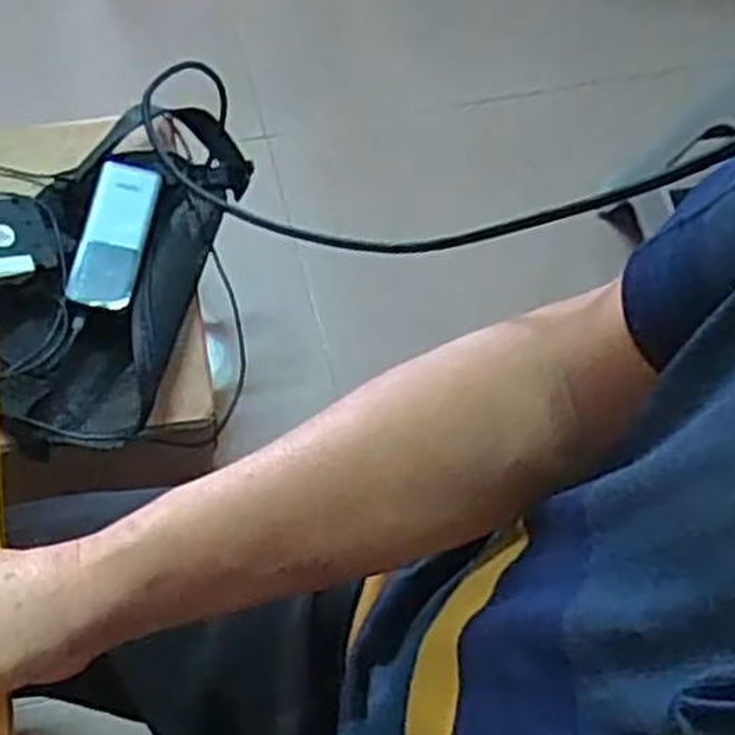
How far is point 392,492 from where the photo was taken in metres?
0.414

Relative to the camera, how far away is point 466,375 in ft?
1.389

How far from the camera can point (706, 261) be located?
34.7 cm

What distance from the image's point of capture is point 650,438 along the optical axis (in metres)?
0.370

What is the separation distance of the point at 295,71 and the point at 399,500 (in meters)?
1.016

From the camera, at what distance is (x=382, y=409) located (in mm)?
419

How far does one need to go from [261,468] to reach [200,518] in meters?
0.035

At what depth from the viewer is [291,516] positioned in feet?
1.323

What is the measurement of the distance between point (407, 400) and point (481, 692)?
0.397 ft

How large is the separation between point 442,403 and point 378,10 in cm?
109.1

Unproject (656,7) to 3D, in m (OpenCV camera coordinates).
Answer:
(0.378, -0.488, 1.425)

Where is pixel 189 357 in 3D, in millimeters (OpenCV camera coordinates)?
(-149, -7, 780)

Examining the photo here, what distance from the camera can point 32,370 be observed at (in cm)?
74.0

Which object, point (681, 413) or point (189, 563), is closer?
point (681, 413)

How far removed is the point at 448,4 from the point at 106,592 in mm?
1194

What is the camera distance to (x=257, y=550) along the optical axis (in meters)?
0.400

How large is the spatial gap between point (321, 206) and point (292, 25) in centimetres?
27.6

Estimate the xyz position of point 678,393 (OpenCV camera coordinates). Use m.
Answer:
(0.102, 0.010, 0.353)

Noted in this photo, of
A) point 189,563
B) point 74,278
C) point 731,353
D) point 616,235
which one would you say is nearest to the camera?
point 731,353

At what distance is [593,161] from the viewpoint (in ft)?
4.500

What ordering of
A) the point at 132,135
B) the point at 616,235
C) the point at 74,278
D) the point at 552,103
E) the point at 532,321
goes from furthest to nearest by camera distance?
the point at 552,103
the point at 616,235
the point at 132,135
the point at 74,278
the point at 532,321

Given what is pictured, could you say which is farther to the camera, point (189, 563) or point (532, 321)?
point (532, 321)

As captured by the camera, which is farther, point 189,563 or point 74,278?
point 74,278
